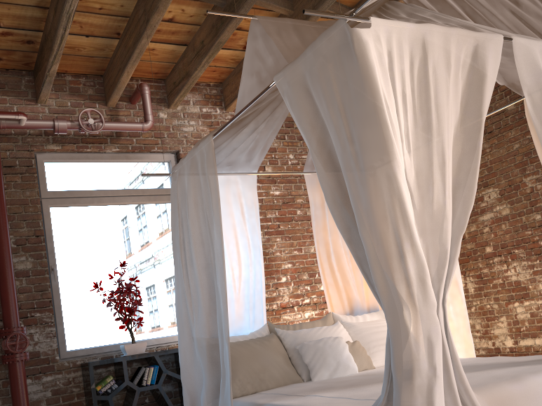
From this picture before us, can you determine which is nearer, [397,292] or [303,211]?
[397,292]

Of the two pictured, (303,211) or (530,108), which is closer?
(530,108)

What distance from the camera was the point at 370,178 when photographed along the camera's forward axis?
251cm

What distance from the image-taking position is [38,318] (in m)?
5.02

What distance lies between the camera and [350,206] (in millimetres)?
2759

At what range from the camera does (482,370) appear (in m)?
3.30

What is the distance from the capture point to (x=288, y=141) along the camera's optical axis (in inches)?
259

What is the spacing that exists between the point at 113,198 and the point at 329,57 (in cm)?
341

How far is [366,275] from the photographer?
2611 millimetres

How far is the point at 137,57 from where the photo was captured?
5.01 m

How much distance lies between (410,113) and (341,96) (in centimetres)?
30

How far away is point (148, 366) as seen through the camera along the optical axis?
16.7 ft

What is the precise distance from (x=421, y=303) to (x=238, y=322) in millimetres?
2227

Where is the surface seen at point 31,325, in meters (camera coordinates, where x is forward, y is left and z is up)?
(4.98, 1.94, -1.00)

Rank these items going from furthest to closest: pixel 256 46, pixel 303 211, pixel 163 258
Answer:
1. pixel 303 211
2. pixel 163 258
3. pixel 256 46

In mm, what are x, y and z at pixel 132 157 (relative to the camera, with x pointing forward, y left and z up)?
(5821, 1274, 414)

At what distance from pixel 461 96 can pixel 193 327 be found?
2.26m

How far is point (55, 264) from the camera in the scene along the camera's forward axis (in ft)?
17.3

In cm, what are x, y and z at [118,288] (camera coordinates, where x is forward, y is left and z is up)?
(511, 126, -71)

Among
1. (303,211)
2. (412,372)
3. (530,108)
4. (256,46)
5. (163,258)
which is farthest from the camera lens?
(303,211)

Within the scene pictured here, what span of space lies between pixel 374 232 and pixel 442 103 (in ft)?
2.09

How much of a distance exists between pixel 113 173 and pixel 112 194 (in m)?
0.20
